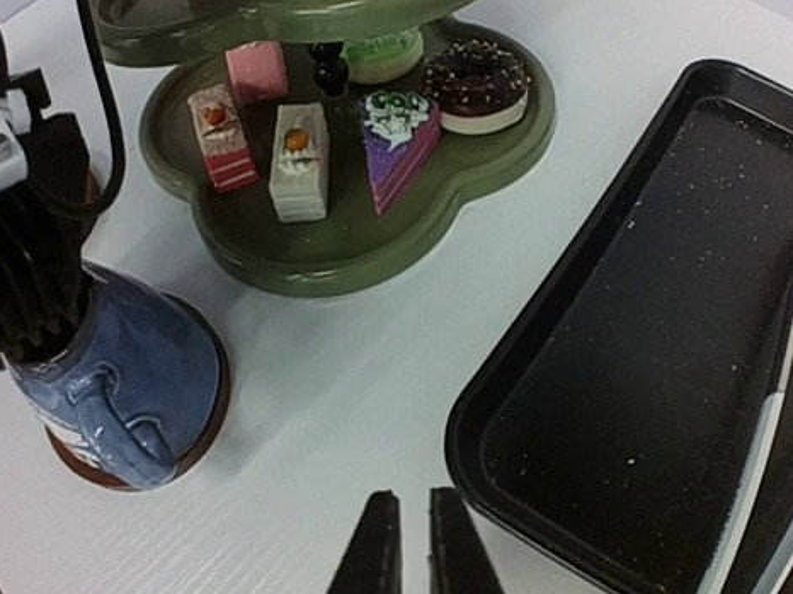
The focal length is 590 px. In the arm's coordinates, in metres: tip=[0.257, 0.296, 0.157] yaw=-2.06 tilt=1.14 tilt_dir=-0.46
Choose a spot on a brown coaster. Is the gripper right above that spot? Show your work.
Brown coaster: pixel (196, 450)
Going straight down, the gripper lands at: (439, 574)
Gap right in the image ~ -0.112 m
Gap up in the image ~ 0.053 m
Image right, in the arm's axes = (cos(yaw), sin(yaw)) = (cos(-2.06), sin(-2.06)) = (-0.470, -0.883)
Image up, in the arm's axes = (-sin(yaw), cos(yaw)) = (0.883, -0.470)
Move = gap right * image right + gap up * image up = -0.112 * (-0.470, -0.883) + 0.053 * (0.883, -0.470) = (0.099, 0.074) m
New position = tip + move = (0.257, 0.296) + (0.099, 0.074) = (0.356, 0.370) m
Distance to move = sqrt(0.099**2 + 0.074**2) = 0.124 m
Lined up (within 0.02 m)? 0.124 >= 0.02, so no
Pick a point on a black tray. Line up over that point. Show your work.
Black tray: pixel (654, 370)
Going straight down, the gripper lands at: (439, 574)
Gap right in the image ~ 0.109 m
Gap up in the image ~ 0.090 m
Image right, in the arm's axes = (cos(yaw), sin(yaw)) = (cos(-2.06), sin(-2.06)) = (-0.470, -0.883)
Image up, in the arm's axes = (-sin(yaw), cos(yaw)) = (0.883, -0.470)
Move = gap right * image right + gap up * image up = 0.109 * (-0.470, -0.883) + 0.090 * (0.883, -0.470) = (0.028, -0.139) m
New position = tip + move = (0.257, 0.296) + (0.028, -0.139) = (0.285, 0.157) m
Distance to move = sqrt(0.028**2 + (-0.139)**2) = 0.142 m
Lined up before moving (within 0.02 m)? 0.142 >= 0.02, so no
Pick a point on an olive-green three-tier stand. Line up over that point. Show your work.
Olive-green three-tier stand: pixel (313, 12)
Going straight down, the gripper lands at: (439, 574)
Gap right in the image ~ -0.038 m
Gap up in the image ~ 0.173 m
Image right, in the arm's axes = (cos(yaw), sin(yaw)) = (cos(-2.06), sin(-2.06)) = (-0.470, -0.883)
Image up, in the arm's axes = (-sin(yaw), cos(yaw)) = (0.883, -0.470)
Move = gap right * image right + gap up * image up = -0.038 * (-0.470, -0.883) + 0.173 * (0.883, -0.470) = (0.171, -0.048) m
New position = tip + move = (0.257, 0.296) + (0.171, -0.048) = (0.428, 0.248) m
Distance to move = sqrt(0.171**2 + (-0.048)**2) = 0.178 m
Lined up before moving (within 0.02 m)? 0.178 >= 0.02, so no
